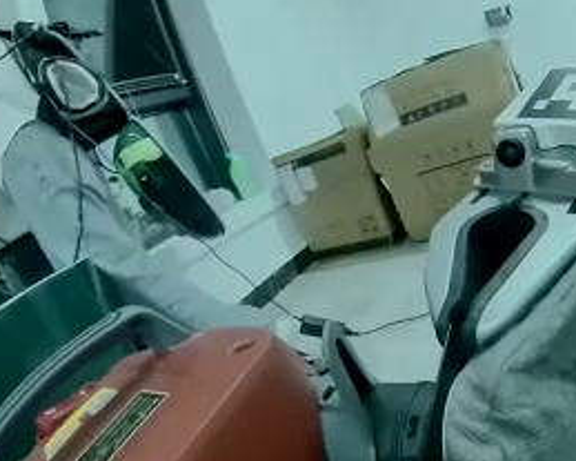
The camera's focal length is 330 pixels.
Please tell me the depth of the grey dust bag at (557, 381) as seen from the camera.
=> 0.3 feet
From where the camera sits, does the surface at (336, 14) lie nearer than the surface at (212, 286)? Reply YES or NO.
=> NO
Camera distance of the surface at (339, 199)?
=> 4.9 feet
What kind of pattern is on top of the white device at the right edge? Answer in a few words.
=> A black-and-white square marker
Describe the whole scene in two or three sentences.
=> A red machine with a dark collar and grey fabric beside it fills the foreground of a tilted indoor view. Cardboard boxes stand against a pale wall in the background, and a cable runs across the middle. A white device with a small camera and a black-and-white marker is at the right, and a grey sleeve-like shape and a dark device with a green patch are at the left.
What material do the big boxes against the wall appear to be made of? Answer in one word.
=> Cardboard
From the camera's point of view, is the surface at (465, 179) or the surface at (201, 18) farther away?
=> the surface at (201, 18)
